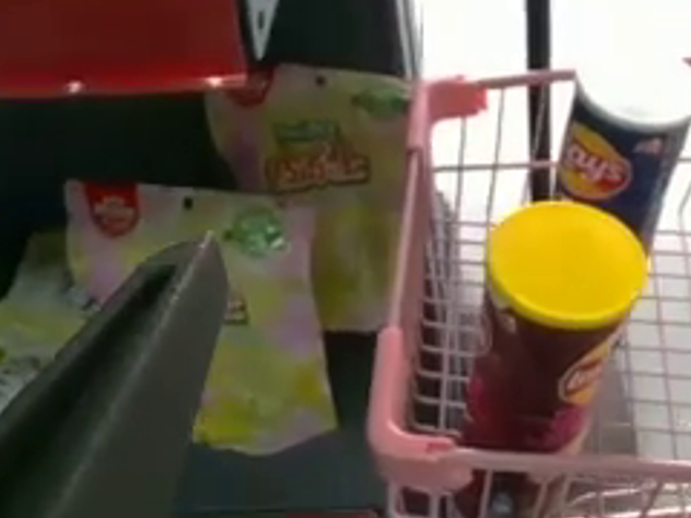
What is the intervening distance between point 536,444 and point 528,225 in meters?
0.112

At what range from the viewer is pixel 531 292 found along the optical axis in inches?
15.09

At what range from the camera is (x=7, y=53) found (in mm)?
392

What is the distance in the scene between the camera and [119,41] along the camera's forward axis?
1.262 feet

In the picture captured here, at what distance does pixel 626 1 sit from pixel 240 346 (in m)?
1.618

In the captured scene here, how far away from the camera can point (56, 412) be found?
0.310 feet

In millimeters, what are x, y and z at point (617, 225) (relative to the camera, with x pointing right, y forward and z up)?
(119, 408, 15)

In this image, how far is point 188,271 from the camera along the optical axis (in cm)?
11.2

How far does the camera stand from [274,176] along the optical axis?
0.732 meters

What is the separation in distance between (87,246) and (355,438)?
0.225 meters

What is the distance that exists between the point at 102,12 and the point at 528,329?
0.672ft

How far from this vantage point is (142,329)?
103 millimetres

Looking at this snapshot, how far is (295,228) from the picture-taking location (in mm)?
602

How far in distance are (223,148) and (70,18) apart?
1.180ft

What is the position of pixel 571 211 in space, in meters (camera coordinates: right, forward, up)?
(0.099, 0.413, 0.021)

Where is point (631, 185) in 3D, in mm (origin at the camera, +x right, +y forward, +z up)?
(154, 501, 40)

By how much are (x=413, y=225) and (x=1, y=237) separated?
47.3 centimetres

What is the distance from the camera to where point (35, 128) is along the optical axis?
32.14 inches
